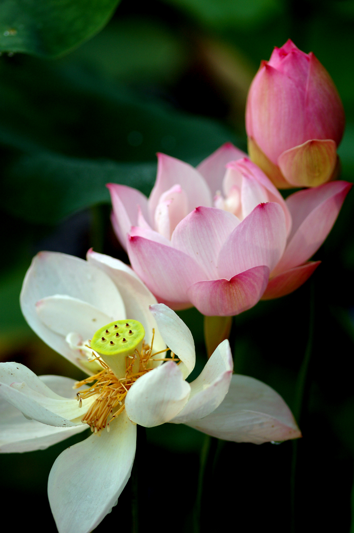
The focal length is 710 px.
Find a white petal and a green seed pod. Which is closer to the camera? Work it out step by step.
White petal: pixel (69, 284), depth ≈ 48.0 cm
Green seed pod: pixel (118, 343), depth ≈ 42.0 cm
Compare the depths: 42.0 < 48.0
Closer: green seed pod
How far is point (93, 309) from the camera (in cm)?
46.3
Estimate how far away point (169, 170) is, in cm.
50.5
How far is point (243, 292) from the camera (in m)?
0.423
